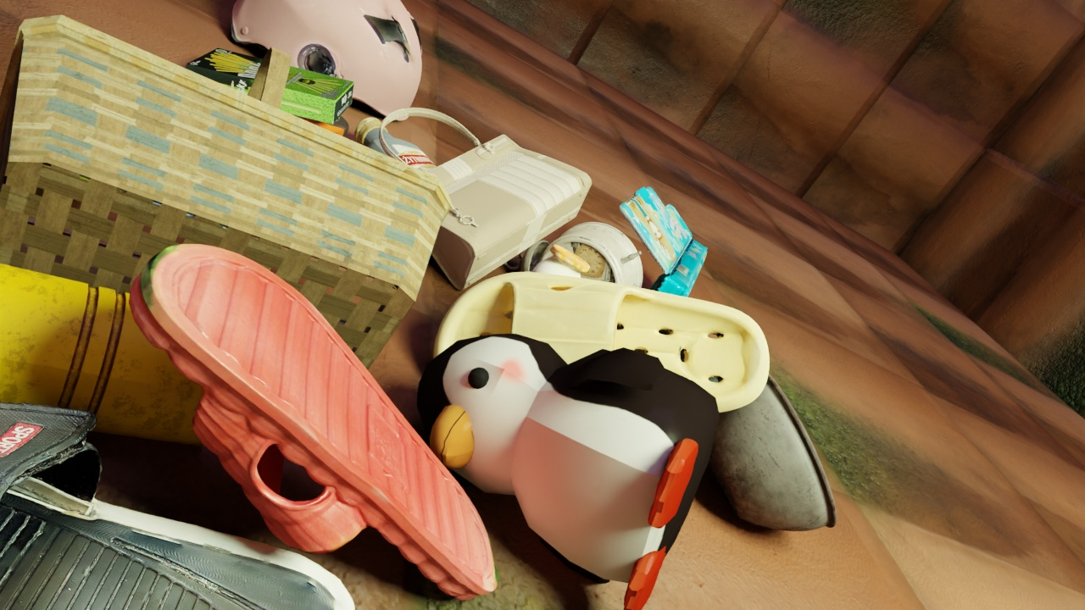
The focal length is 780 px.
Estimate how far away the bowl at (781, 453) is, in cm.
65.1
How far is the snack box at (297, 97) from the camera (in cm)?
81.0
